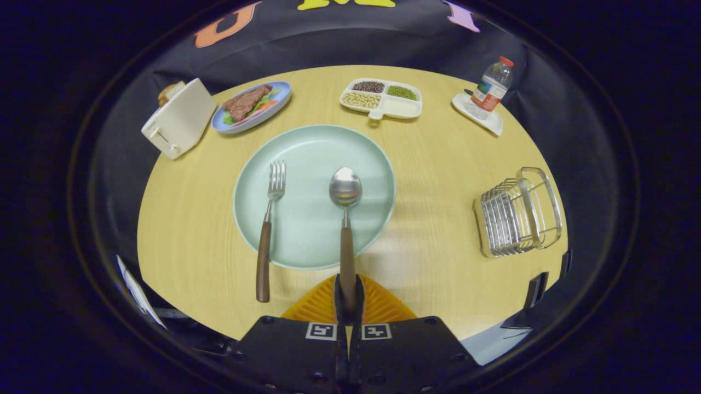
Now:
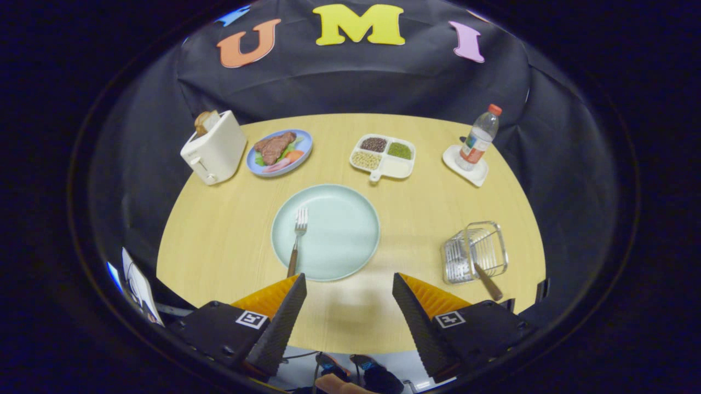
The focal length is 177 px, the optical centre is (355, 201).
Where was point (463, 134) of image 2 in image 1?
[466, 87]
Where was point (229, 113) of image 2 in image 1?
[195, 80]
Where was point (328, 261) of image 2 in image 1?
[320, 233]
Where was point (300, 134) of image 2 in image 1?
[277, 85]
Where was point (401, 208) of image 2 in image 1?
[416, 153]
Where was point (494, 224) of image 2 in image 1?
[542, 173]
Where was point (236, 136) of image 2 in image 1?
[205, 98]
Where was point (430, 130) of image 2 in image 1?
[431, 79]
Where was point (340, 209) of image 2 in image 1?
[332, 156]
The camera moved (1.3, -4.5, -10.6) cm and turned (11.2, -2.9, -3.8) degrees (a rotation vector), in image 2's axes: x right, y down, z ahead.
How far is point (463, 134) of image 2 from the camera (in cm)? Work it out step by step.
In image 1: (466, 87)
Lens distortion: too large to triangulate
Depth by eye: about 54.7 cm
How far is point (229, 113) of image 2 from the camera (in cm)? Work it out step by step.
In image 1: (195, 80)
Lens distortion: too large to triangulate
Depth by eye: about 35.3 cm
